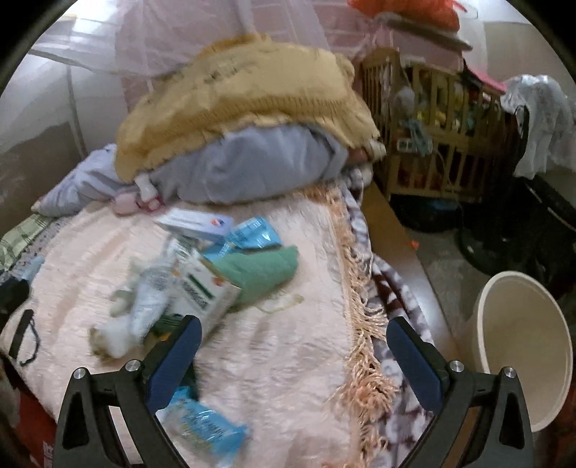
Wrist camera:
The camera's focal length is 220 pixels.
- Let me know the depth of point x=425, y=118.
- about 26.3in
- how far away is the wooden crib from the camera in this shot
Write "absent" for anything that's not in the picture.
- about 27.7in
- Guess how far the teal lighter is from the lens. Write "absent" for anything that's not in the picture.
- absent
